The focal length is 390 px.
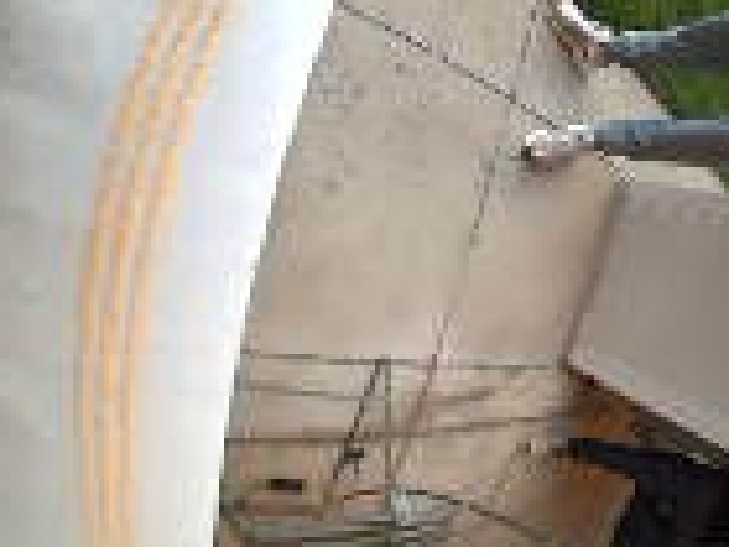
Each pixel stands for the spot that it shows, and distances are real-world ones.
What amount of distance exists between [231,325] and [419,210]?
0.914 meters

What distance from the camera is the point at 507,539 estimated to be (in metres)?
1.671

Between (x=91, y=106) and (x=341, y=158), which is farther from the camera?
(x=341, y=158)

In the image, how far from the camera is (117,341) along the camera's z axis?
0.283 feet

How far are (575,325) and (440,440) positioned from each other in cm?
69.7

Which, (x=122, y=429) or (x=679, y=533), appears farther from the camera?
(x=679, y=533)

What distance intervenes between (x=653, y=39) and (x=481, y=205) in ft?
2.330

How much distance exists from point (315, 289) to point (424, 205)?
0.345 metres

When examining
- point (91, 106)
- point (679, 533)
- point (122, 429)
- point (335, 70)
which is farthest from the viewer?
point (679, 533)

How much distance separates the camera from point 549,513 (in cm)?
181.1

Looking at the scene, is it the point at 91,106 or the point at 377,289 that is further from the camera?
the point at 377,289

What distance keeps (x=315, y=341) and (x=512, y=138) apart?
2.591 feet

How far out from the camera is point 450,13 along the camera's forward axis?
0.853 meters

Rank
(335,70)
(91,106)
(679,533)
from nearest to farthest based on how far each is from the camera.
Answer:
(91,106)
(335,70)
(679,533)

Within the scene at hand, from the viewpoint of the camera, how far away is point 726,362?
35.70 inches

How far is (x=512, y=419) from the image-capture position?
1410mm

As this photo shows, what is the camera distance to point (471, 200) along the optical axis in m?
1.041

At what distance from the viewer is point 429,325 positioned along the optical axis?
109.9 cm

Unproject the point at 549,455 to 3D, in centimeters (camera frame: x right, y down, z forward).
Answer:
(79.7, 83.9, 155.9)

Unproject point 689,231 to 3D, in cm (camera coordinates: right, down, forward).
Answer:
(110.9, -11.3, 105.1)

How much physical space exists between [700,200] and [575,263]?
0.512m

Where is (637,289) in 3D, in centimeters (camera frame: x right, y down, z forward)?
(98.9, 8.3, 121.8)

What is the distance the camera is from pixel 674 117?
4.580 ft
